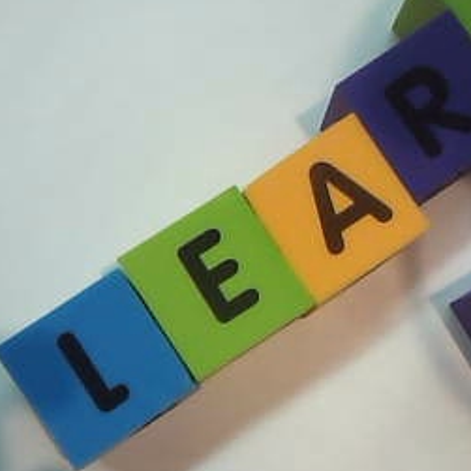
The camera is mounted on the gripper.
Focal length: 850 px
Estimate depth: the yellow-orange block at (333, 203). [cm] approximately 29.4 centimetres
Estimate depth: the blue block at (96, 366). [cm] approximately 28.5 centimetres
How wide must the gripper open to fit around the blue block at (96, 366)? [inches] approximately 1.9 inches
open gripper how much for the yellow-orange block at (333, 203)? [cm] approximately 4.8 centimetres
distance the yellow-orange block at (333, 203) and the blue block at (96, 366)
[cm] approximately 9.8 centimetres
